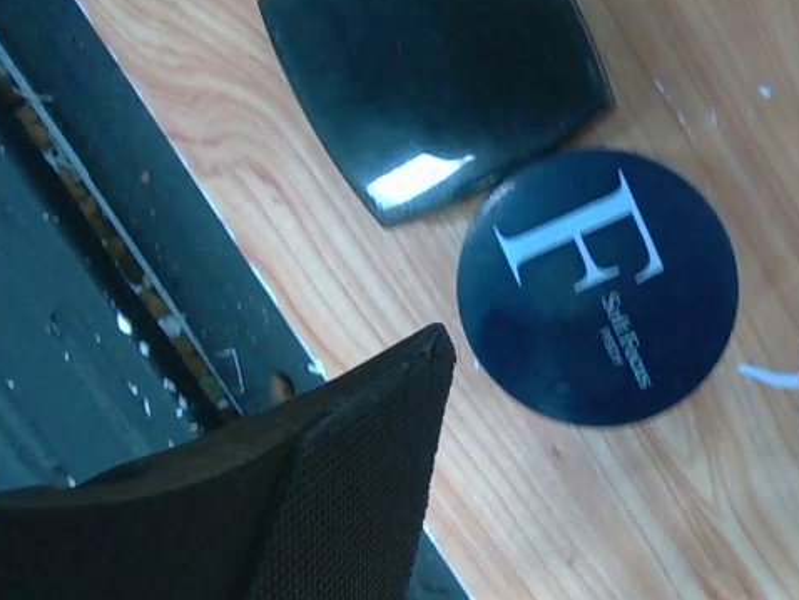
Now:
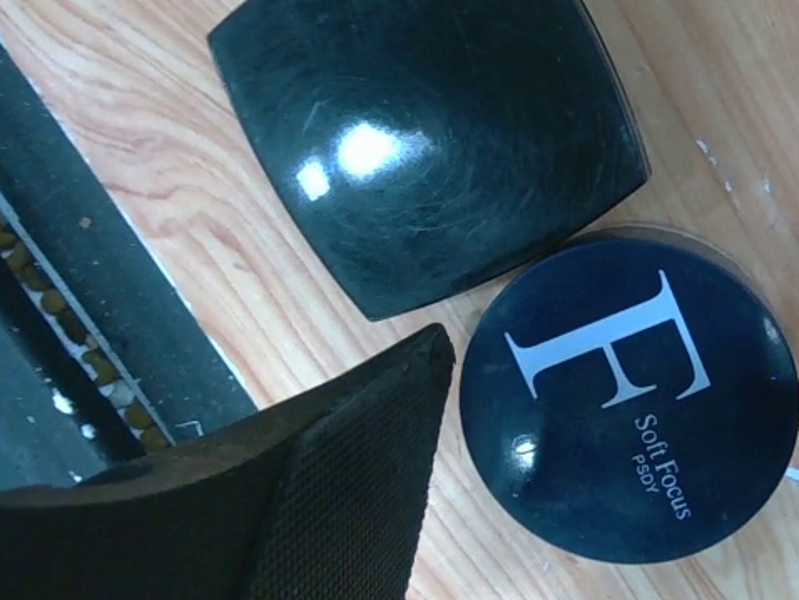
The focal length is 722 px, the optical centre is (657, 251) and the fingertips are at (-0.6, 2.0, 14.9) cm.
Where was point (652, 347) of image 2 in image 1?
[614, 236]
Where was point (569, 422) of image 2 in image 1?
[546, 301]
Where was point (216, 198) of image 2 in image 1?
[258, 142]
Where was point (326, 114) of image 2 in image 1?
[351, 60]
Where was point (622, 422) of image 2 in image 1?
[590, 299]
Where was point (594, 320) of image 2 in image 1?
[565, 211]
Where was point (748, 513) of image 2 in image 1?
[697, 380]
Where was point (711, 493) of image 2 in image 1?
[667, 365]
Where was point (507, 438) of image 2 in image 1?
[496, 319]
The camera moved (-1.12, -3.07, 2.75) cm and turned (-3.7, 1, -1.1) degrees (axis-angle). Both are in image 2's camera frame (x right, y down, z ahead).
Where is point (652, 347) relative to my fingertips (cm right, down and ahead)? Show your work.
Match in image 1: (614, 236)
Lens distortion: small
Corrected for the turn = (614, 236) rotated by (3.7, -1, 1.1) degrees = (602, 188)
Parallax in y = 188 − 347 = -159 px
Pixels from centre = 188 − 251 = -63 px
Depth = (focal length × move down − pixels from centre × move ahead) ÷ parallax = (722 × (-3.07) − (-63) × 2.75) ÷ (-159) = (-2216.54 − (-173.25)) ÷ (-159) = -2043.29 ÷ (-159) = 12.9 cm
Right of the camera = (x − centre x) × depth ÷ focal length = (652 − 657) × 12.9 ÷ 722 = -0.1 cm
Down from the camera = (y − centre y) × depth ÷ focal length = (347 − 251) × 12.9 ÷ 722 = 1.7 cm
From the fingertips = (right, down, depth) − fingertips = (-0.1, 1.7, 12.9) − (-0.6, 2.0, 14.9) = (0.5, -0.3, -2.0) cm
If I closed now, would that point be between the fingertips? maybe
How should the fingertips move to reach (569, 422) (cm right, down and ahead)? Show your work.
Match in image 1: (546, 301)
Lens distortion: small
Corrected for the turn = (546, 301) rotated by (3.7, -1, 1.1) degrees = (533, 252)
Parallax in y = 252 − 422 = -170 px
Pixels from centre = 252 − 251 = 1 px
Depth = (focal length × move down − pixels from centre × move ahead) ÷ parallax = (722 × (-3.07) − 1 × 2.75) ÷ (-170) = (-2216.54 − 2.75) ÷ (-170) = -2219.29 ÷ (-170) = 13.1 cm
Right of the camera = (x − centre x) × depth ÷ focal length = (569 − 657) × 13.1 ÷ 722 = -1.6 cm
Down from the camera = (y − centre y) × depth ÷ focal length = (422 − 251) × 13.1 ÷ 722 = 3.1 cm
From the fingertips = (right, down, depth) − fingertips = (-1.6, 3.1, 13.1) − (-0.6, 2.0, 14.9) = (-1.0, 1.1, -1.8) cm
If I closed now, would that point be between the fingertips? yes
